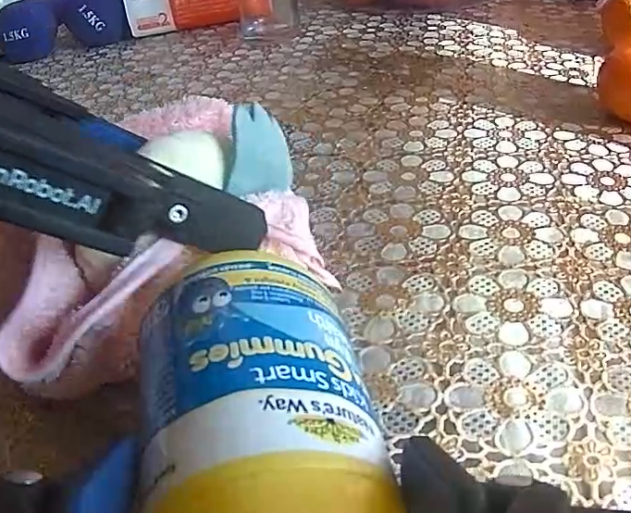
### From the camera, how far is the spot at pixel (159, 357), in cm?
Its depth is about 15.3 cm.

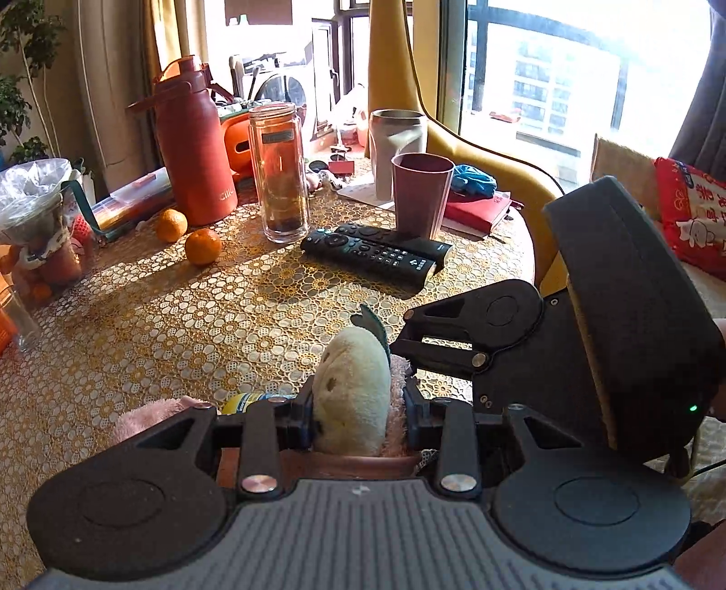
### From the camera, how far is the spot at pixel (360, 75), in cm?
Its depth is about 246.5 cm.

